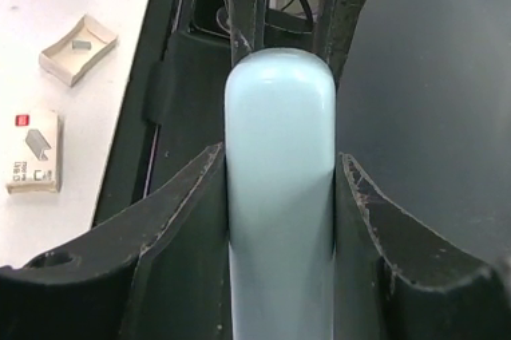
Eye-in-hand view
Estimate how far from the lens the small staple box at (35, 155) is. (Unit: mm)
~341 mm

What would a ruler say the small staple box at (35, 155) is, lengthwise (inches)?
~2.1 in

